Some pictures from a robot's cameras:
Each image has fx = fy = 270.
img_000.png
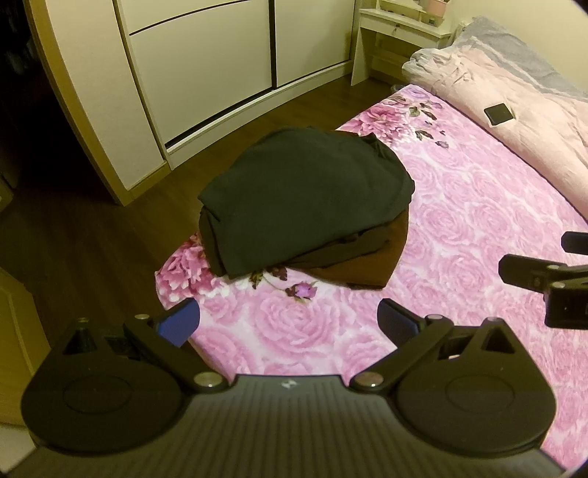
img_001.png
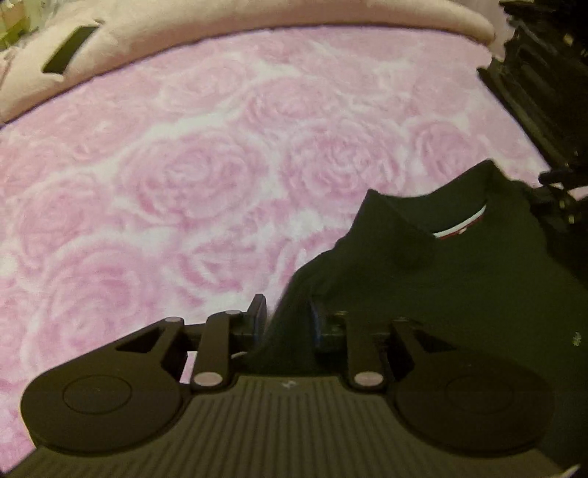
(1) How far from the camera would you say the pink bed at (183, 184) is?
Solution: The distance between the camera and the pink bed at (183, 184) comes out to 0.202 meters.
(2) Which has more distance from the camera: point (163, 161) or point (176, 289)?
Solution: As for point (176, 289) and point (163, 161), the farther away is point (163, 161).
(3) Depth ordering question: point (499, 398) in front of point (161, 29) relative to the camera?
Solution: Yes
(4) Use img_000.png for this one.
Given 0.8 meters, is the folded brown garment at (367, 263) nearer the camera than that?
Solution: Yes
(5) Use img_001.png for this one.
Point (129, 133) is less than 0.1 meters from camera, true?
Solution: No
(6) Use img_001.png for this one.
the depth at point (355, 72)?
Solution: Point (355, 72) appears at a camera distance of 0.304 meters.
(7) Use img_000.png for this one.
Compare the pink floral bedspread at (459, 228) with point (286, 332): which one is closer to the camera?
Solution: Of the pink floral bedspread at (459, 228) and point (286, 332), nearest the camera position is point (286, 332).
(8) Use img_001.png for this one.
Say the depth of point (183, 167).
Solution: The distance between the lens and point (183, 167) is 0.211 meters.
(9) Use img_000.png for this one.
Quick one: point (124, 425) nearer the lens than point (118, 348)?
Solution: Yes
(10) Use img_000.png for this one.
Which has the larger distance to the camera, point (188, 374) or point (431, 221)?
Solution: Ranking point (188, 374) and point (431, 221) by depth, the farther comes out as point (431, 221).
